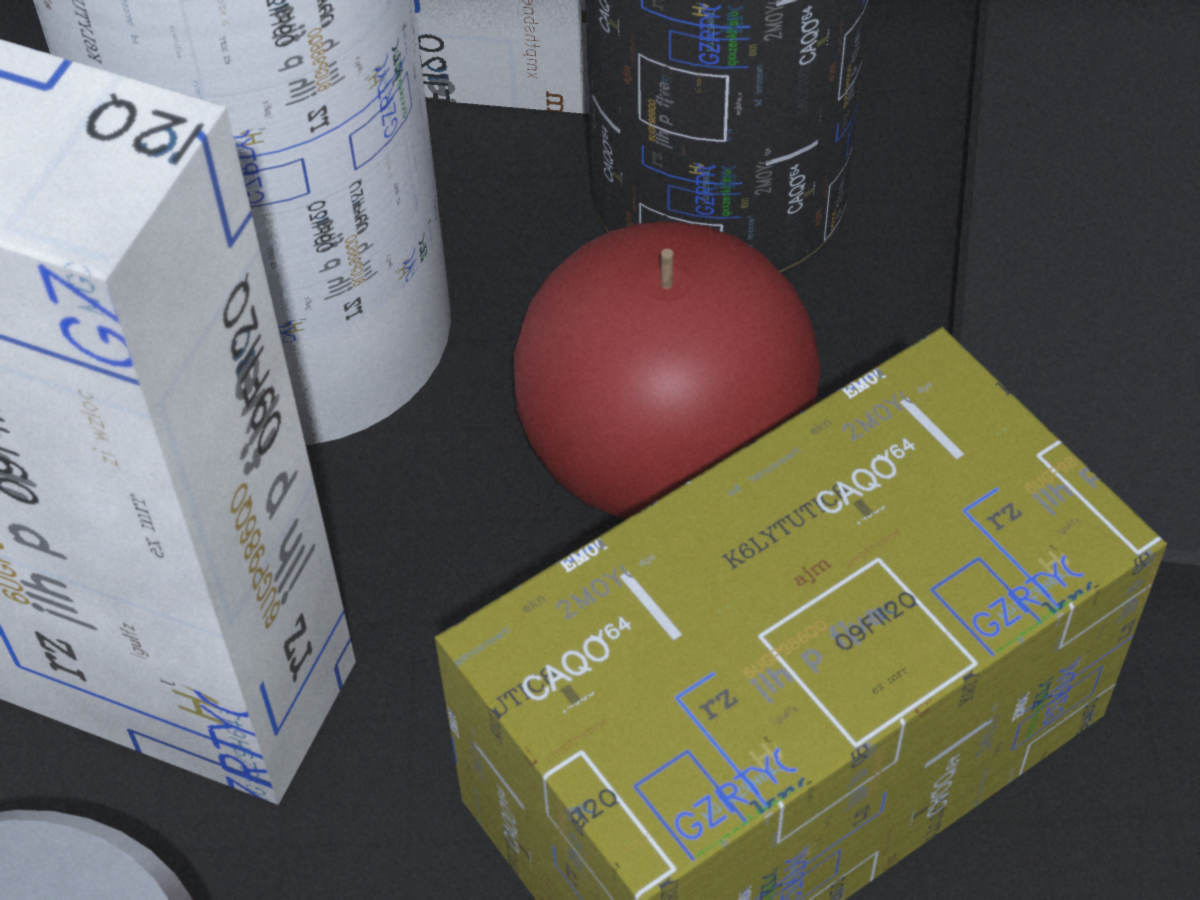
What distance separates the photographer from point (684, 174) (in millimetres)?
501

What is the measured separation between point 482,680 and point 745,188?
16.2 cm

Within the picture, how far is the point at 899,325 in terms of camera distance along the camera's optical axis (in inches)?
20.79

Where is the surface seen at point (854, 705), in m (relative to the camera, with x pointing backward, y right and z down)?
(-0.388, 0.046, 0.046)

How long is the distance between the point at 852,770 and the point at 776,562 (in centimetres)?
4.3

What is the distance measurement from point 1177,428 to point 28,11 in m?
0.334

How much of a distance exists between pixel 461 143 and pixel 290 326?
0.112 metres

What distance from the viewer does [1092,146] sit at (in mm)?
545

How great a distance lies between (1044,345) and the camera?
509mm

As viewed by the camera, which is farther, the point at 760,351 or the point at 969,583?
the point at 760,351

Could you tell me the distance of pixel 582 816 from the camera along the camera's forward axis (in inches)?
14.81

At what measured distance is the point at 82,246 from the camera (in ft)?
1.033

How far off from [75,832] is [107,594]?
5.0cm

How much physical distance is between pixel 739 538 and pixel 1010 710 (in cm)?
6.5

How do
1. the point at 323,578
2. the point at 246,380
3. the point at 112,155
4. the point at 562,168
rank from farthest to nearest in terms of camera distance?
the point at 562,168
the point at 323,578
the point at 246,380
the point at 112,155

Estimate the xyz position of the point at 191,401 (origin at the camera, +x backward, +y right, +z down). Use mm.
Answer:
(-353, -68, -8)

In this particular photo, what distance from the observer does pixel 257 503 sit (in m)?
0.393

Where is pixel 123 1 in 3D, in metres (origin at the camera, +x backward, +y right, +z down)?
(-0.395, -0.088, -0.083)

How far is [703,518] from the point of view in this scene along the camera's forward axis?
0.412 metres

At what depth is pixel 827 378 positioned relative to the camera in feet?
1.704

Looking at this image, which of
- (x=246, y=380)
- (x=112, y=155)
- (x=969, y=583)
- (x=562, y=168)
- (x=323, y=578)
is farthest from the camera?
(x=562, y=168)

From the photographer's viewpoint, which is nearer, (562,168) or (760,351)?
(760,351)
